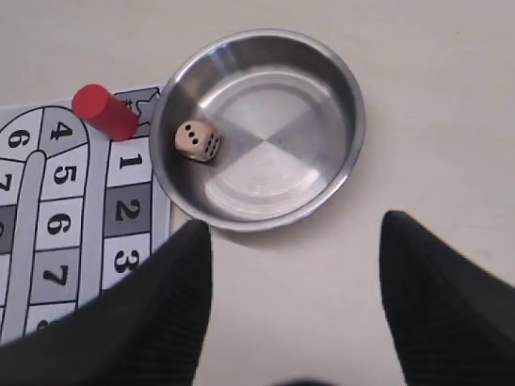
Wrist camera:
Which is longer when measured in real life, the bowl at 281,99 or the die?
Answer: the bowl
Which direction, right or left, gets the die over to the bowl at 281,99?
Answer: right
